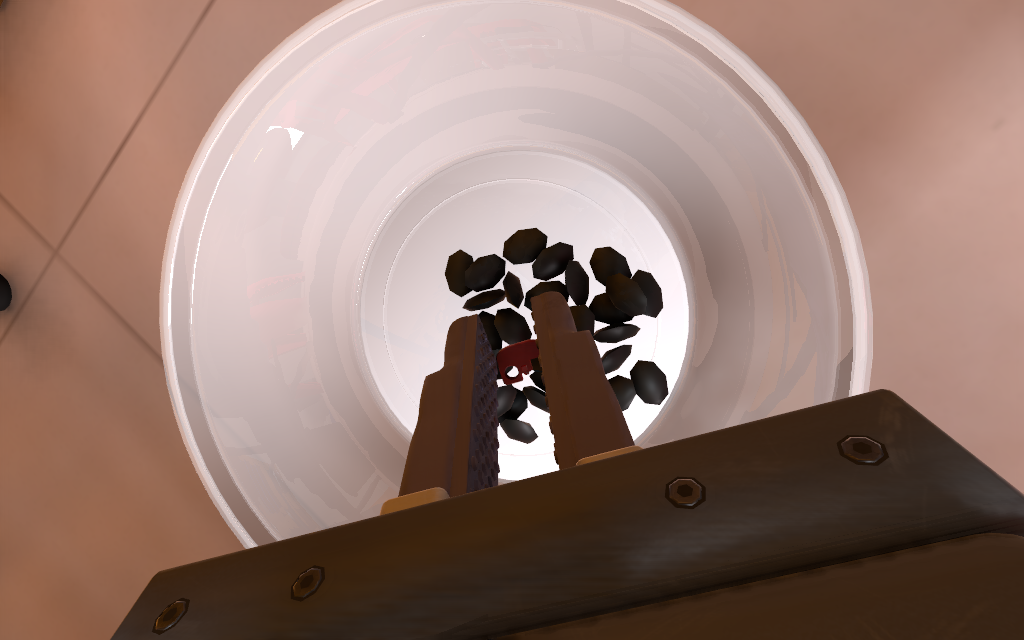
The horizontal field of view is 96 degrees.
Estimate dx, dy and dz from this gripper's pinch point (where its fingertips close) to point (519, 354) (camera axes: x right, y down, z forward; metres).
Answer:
(0.002, 0.008, 0.001)

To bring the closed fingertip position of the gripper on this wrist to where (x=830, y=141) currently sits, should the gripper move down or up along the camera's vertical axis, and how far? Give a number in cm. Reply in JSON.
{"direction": "up", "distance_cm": 7.8}

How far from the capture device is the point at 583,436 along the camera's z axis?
0.09 metres

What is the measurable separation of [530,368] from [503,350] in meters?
0.01

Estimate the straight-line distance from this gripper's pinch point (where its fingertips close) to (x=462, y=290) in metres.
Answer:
0.07

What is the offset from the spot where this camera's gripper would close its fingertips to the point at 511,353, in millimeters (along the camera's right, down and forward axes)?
(0, 8, 1)

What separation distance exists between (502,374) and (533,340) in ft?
0.05

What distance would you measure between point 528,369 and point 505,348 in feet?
0.03

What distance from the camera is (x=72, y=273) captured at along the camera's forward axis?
27.0cm

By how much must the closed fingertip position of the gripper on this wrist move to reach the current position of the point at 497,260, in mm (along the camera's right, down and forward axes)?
(-7, -31, 63)

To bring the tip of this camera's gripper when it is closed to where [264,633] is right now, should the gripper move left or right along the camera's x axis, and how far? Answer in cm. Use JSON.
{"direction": "left", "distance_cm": 3.1}

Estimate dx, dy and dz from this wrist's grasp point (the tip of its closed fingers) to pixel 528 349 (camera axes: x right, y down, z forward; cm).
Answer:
(0.5, 0.6, 0.1)

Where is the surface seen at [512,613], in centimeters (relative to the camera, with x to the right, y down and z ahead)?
(0.0, 3.2, 5.0)

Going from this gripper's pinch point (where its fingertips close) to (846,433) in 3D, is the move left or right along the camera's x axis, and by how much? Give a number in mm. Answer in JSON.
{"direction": "right", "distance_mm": 41}

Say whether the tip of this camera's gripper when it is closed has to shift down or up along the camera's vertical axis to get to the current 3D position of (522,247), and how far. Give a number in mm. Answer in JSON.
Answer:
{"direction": "up", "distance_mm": 37}

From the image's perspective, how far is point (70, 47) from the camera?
0.25 meters

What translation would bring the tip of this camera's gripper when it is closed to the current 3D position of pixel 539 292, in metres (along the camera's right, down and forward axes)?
(0.012, -0.016, 0.058)

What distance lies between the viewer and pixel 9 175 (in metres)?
0.27

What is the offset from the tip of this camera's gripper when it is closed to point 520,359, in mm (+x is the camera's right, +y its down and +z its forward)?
(3, 10, 1)

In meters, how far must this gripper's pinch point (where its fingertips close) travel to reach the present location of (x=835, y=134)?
0.16
